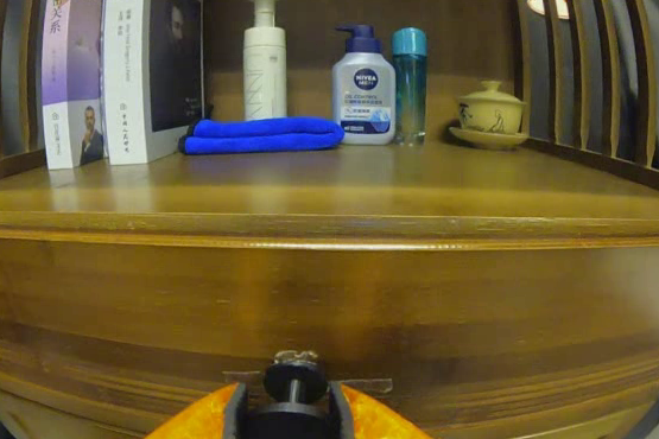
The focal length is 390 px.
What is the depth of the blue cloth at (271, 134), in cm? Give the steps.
Actual size: about 13.6 cm
Edges: (183, 138), (343, 132)
Size in the image = sqrt((343 - 183)^2 + (138 - 132)^2) = 160 px
Depth = focal length * actual size / size in the image = 390 * 13.6 / 160 = 33.1 cm
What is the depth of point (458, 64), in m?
0.43
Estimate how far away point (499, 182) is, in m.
0.21
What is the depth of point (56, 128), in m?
0.27
